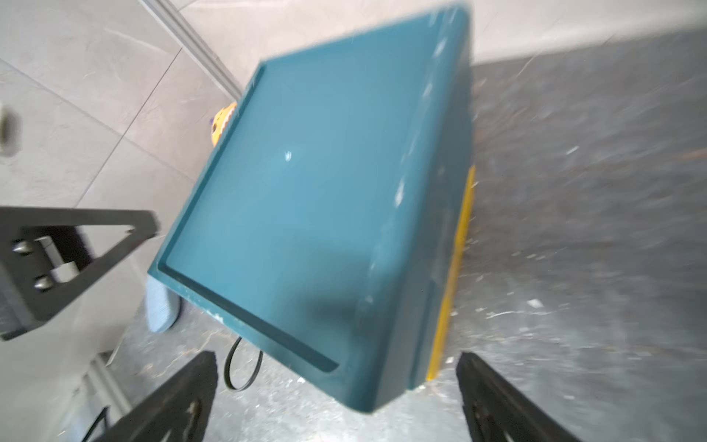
How far off is the black loop handle at (227, 369) from the fingertips in each gripper direction? Write numbers in words.
Eighteen centimetres to the left / twenty-eight centimetres down / nineteen centimetres forward
